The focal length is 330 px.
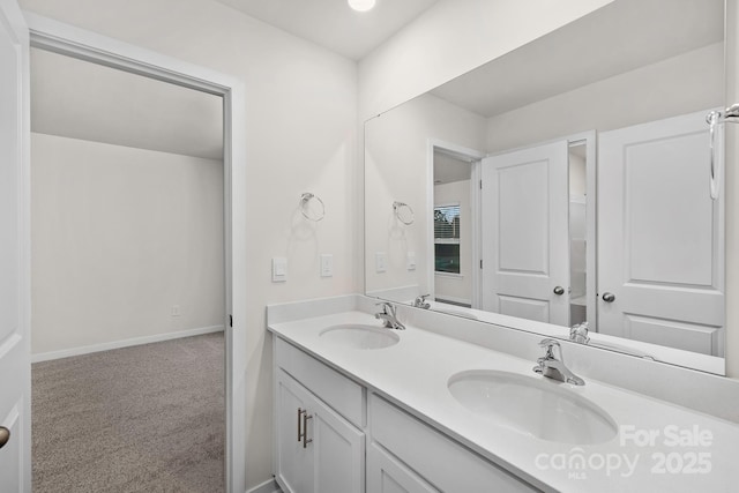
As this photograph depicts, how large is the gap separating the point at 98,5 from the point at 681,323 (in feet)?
7.33

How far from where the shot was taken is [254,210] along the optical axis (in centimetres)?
166

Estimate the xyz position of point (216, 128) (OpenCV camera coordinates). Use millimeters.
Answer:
(-1561, -1202, 3402)

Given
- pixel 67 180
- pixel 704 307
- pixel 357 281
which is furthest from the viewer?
pixel 67 180

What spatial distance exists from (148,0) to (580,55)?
5.50ft

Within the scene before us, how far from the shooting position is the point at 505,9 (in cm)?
129

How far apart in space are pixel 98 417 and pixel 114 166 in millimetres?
2701

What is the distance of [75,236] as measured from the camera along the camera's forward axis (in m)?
3.55

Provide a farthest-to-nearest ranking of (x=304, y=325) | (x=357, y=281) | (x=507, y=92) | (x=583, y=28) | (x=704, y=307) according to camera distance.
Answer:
(x=357, y=281), (x=304, y=325), (x=507, y=92), (x=583, y=28), (x=704, y=307)

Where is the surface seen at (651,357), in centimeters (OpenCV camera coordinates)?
(80, 31, 95)

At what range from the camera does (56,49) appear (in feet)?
4.01

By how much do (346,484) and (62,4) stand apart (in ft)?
6.45

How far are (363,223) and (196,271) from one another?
10.7 ft

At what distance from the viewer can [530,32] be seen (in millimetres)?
1220

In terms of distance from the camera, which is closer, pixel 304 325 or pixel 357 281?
pixel 304 325

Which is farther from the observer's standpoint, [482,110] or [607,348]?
[482,110]

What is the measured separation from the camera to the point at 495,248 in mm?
1385

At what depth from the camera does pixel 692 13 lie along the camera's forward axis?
91cm

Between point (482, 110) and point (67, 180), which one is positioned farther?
point (67, 180)

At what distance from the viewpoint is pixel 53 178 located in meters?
3.42

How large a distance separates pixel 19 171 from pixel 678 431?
1.91 metres

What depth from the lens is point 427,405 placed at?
85 cm

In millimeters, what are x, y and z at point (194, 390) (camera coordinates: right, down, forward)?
(-1445, 1192, 2754)
